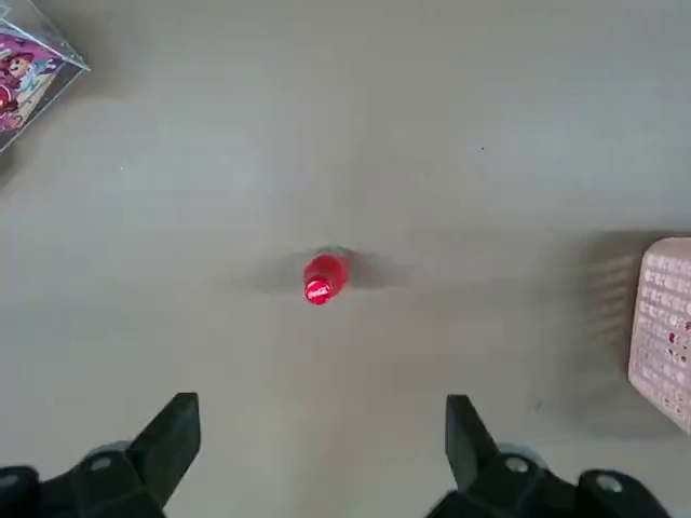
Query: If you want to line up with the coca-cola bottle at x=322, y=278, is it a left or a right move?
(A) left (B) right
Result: A
